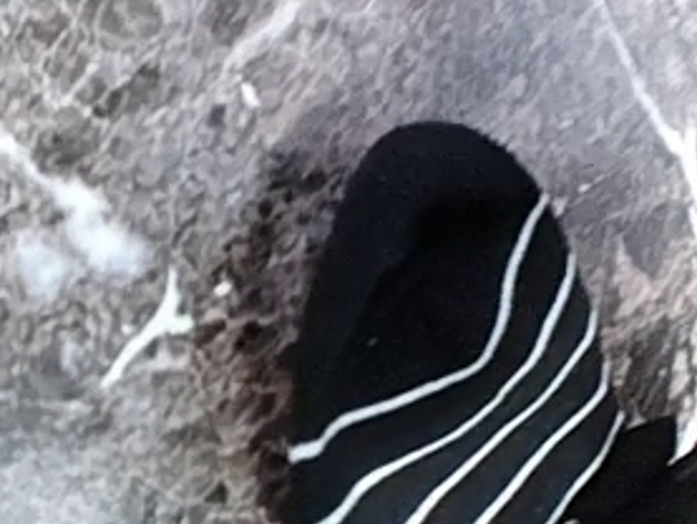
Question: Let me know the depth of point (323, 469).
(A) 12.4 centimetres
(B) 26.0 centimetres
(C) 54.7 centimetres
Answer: A

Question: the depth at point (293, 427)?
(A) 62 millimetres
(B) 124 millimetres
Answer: B

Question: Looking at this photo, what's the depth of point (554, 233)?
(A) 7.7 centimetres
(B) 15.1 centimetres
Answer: B

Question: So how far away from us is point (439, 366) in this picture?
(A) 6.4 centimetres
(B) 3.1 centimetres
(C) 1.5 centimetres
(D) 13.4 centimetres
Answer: D

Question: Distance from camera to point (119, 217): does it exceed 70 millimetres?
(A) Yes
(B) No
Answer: A

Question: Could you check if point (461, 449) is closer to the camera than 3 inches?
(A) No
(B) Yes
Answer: A

